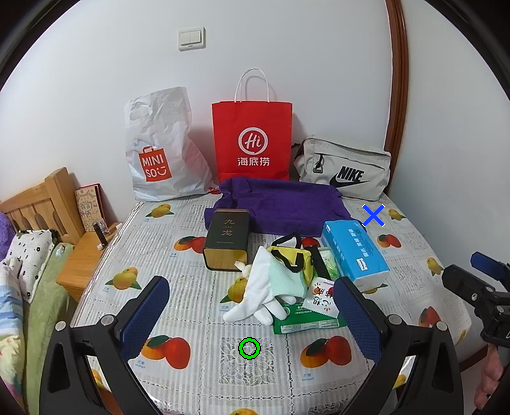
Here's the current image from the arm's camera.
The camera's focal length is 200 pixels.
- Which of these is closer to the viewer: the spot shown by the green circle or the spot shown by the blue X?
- the spot shown by the green circle
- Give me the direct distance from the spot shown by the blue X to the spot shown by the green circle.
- about 50.5 centimeters
